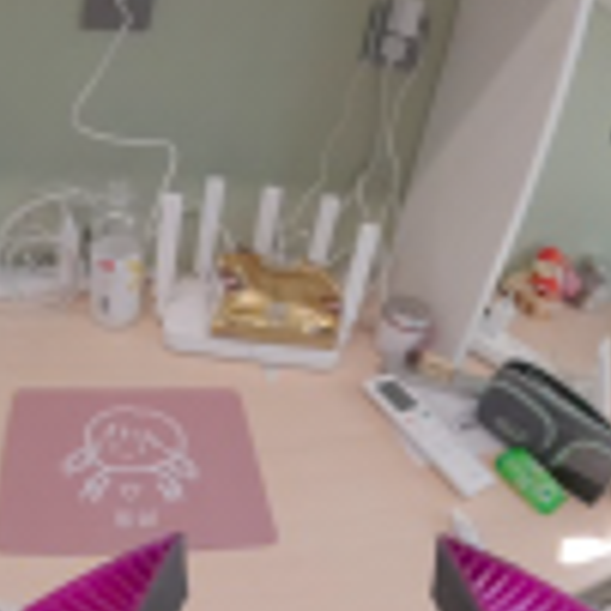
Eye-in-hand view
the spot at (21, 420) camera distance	48.9 centimetres
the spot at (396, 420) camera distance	59.3 centimetres
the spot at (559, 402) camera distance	55.9 centimetres
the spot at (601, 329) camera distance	98.9 centimetres
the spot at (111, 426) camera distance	51.4 centimetres
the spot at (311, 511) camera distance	48.0 centimetres
